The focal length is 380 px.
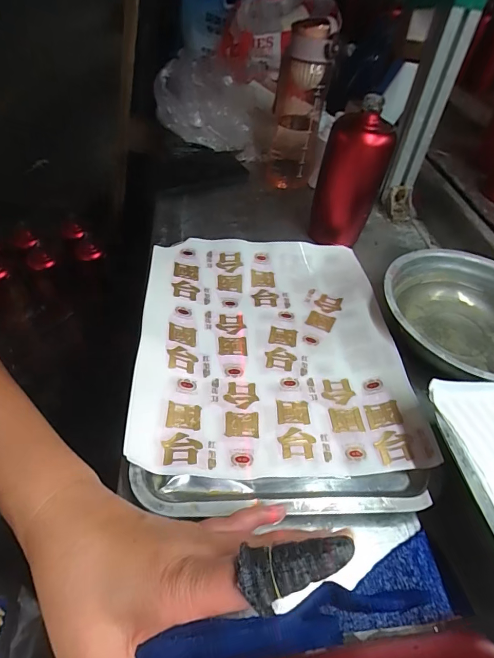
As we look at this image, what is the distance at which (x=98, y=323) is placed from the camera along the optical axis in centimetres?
94.1

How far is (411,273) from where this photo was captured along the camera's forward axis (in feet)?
1.587

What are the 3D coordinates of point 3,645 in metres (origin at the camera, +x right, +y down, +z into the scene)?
(-0.151, 0.196, 0.236)

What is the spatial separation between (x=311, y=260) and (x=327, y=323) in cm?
10.3

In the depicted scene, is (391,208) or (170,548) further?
(391,208)

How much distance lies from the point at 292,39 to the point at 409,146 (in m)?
0.230

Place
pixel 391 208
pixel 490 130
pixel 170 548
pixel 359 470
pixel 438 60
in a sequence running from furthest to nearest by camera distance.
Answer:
1. pixel 490 130
2. pixel 391 208
3. pixel 438 60
4. pixel 359 470
5. pixel 170 548

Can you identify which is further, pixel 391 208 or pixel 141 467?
pixel 391 208

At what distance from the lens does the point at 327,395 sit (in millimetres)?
381

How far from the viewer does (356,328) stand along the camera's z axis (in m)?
0.434

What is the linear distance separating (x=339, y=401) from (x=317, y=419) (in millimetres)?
33

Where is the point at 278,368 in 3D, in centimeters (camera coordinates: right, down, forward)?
(3.3, 4.1, 40.1)

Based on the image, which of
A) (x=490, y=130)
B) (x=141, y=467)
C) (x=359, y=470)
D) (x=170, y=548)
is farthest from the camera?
(x=490, y=130)

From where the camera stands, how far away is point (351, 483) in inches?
12.72

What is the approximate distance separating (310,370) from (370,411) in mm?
71

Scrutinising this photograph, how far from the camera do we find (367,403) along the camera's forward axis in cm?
37.7

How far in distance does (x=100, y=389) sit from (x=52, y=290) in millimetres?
272

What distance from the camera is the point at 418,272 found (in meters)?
0.485

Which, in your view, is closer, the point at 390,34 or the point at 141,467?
the point at 141,467

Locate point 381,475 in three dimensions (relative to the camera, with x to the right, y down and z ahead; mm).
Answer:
(116, 126, 328)

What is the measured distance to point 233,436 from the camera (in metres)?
0.343

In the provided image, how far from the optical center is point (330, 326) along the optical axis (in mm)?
449

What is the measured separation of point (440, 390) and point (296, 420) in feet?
0.418
